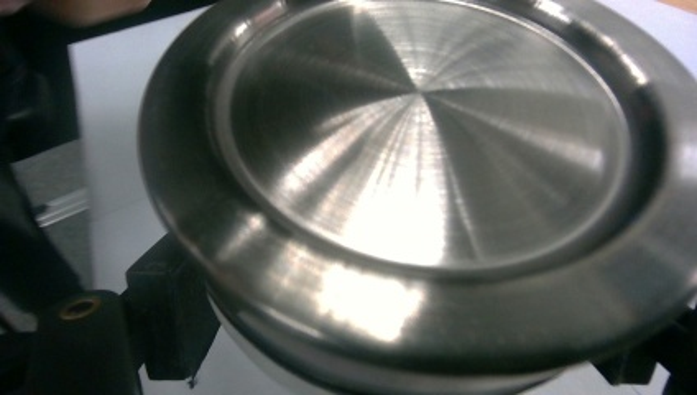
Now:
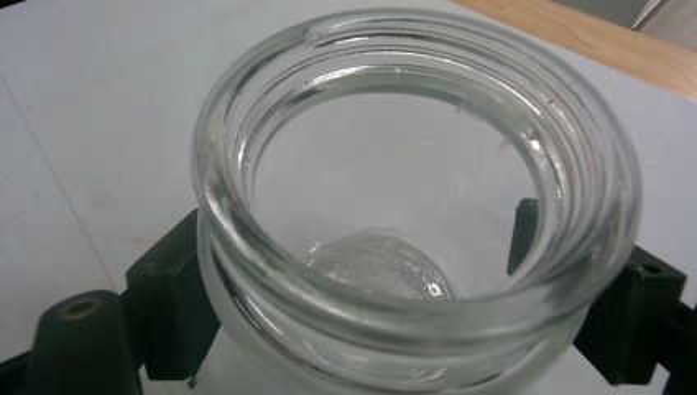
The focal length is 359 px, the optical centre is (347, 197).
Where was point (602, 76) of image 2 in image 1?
out of view
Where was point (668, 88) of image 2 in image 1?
out of view
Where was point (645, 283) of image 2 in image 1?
on the gripper
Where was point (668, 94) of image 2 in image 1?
out of view
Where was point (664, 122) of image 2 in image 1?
out of view
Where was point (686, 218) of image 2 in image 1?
out of view
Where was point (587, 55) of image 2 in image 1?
out of view
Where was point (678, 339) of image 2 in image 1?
on the gripper
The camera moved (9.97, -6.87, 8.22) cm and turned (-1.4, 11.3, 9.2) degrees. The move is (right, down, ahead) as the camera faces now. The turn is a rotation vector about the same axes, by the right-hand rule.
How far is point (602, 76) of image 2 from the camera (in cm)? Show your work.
Same point in image 1: out of view, so can't triangulate
Depth by eye ≈ 23.1 cm
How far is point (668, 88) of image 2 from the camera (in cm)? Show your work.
Same point in image 1: out of view, so can't triangulate
Depth by eye ≈ 23.1 cm
